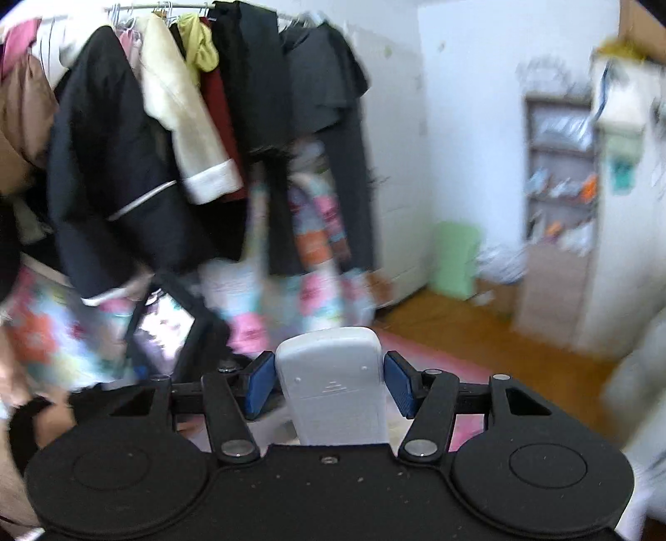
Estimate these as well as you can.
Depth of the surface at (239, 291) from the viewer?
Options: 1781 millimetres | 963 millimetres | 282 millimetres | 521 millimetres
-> 963 millimetres
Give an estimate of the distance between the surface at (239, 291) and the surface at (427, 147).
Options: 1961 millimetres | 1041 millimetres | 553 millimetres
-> 1961 millimetres
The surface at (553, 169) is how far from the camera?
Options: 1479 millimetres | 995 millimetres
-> 1479 millimetres
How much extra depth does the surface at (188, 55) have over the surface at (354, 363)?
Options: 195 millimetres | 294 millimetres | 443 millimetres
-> 443 millimetres
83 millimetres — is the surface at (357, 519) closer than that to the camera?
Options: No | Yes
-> Yes
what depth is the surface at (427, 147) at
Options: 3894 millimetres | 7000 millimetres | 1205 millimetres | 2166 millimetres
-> 2166 millimetres
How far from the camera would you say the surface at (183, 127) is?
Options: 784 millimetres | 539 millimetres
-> 539 millimetres
